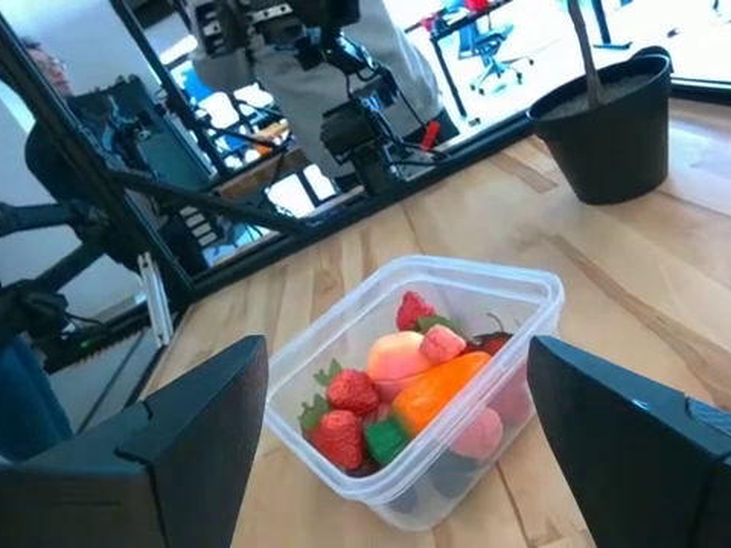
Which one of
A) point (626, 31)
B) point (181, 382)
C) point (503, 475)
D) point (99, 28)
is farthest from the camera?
point (626, 31)

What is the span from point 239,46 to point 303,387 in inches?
16.09

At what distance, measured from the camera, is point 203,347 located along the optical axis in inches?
24.60

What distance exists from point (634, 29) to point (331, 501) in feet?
17.33

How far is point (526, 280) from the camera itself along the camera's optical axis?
0.29m

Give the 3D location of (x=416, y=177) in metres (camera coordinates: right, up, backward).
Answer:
(0.077, 0.146, -0.747)

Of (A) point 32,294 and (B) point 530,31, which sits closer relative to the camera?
(A) point 32,294

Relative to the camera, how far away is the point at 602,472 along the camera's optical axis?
0.08 meters

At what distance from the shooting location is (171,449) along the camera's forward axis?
0.06m

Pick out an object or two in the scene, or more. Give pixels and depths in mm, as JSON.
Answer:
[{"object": "produce", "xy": [416, 373], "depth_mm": 306}]

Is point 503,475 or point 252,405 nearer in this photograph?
point 252,405

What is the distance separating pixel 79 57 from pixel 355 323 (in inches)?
162.25

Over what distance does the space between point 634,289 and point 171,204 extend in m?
0.66

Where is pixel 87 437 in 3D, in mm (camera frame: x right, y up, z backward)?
(-35, -21, -62)

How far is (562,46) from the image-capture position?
456.5 cm

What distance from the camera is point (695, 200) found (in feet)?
1.33

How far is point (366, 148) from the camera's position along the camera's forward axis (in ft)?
2.36

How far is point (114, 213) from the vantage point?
0.75 metres
